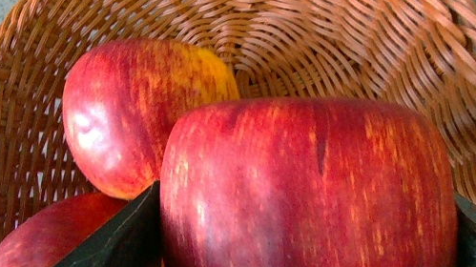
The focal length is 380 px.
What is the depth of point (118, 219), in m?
0.080
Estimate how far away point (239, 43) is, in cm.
22.1
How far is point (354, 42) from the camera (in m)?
0.198
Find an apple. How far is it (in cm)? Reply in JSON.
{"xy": [310, 217], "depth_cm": 7.1}
